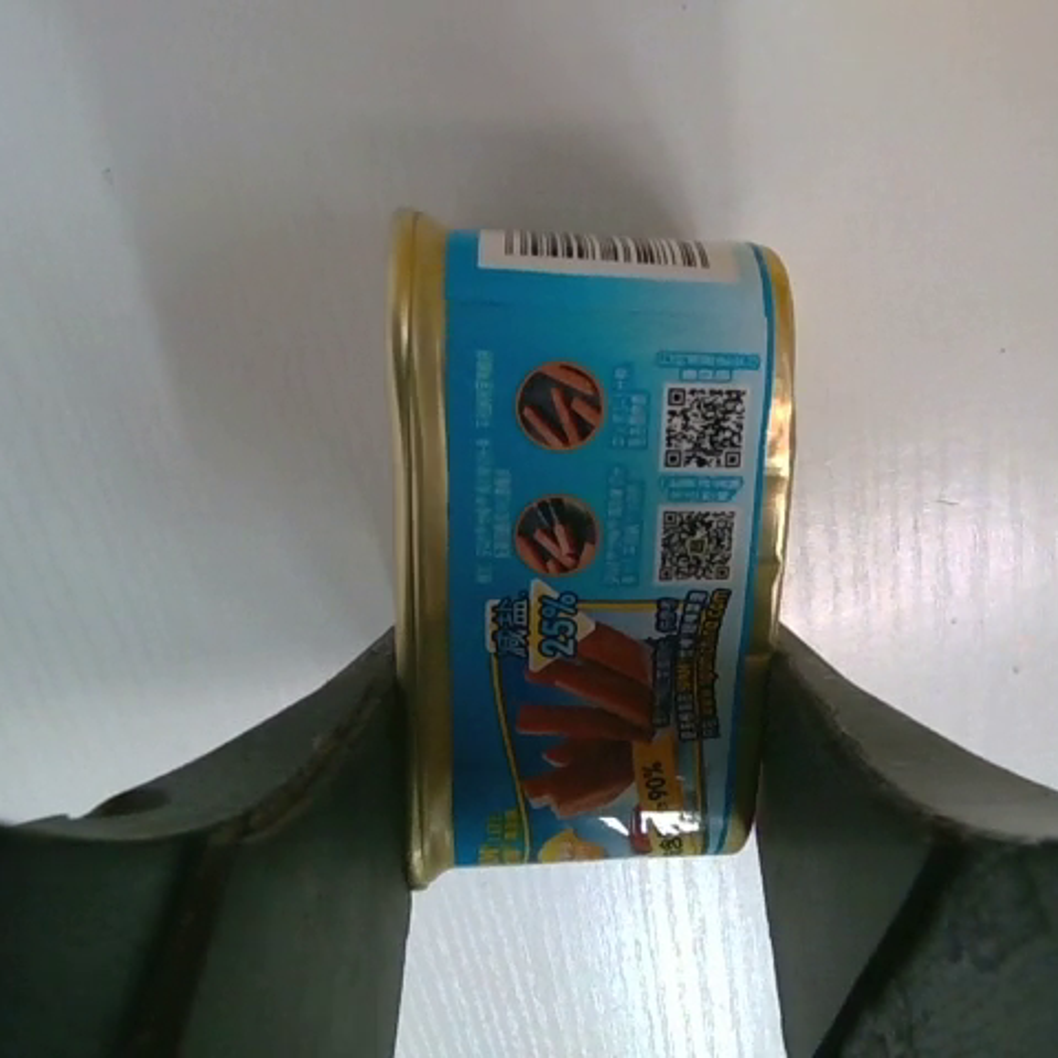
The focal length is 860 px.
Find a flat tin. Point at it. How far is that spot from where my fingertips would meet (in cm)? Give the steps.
Where the fingertips would meet: pixel (589, 637), depth ≈ 14.9 cm
Flat tin: pixel (583, 552), depth ≈ 10.7 cm
Forward = object depth - fingertip depth = 10.7 - 14.9 = -4.2 cm
Right of the fingertips ≈ 0.0 cm
Down from the fingertips ≈ -1.6 cm
Total distance = √(forward² + right² + down²) = √((-4.2)² + 0.0² + (-1.6)²) = 4.5 cm
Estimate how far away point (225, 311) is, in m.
0.149
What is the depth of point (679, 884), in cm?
19.4
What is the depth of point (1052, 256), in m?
0.157
